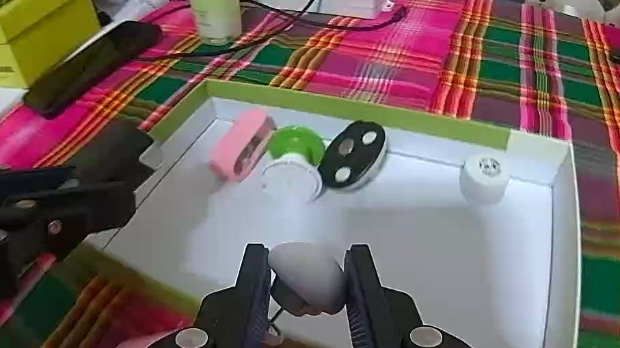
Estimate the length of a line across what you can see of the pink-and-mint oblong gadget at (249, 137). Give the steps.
Physical size ≈ 4.8 cm
Edges: (219, 174), (268, 115)
Apparent size = √((268 - 219)² + (174 - 115)²) = 77 px
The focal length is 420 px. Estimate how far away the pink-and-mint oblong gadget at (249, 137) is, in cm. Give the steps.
Distance from the camera = focal length · physical size / apparent size = 420 · 4.8 / 77 = 26.2 cm
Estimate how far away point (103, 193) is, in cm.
14.7
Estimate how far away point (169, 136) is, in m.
0.26
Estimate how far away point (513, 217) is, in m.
0.21
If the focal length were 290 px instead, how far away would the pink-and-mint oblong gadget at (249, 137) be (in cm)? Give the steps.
Distance from the camera = focal length · physical size / apparent size = 290 · 4.8 / 77 = 18.1 cm
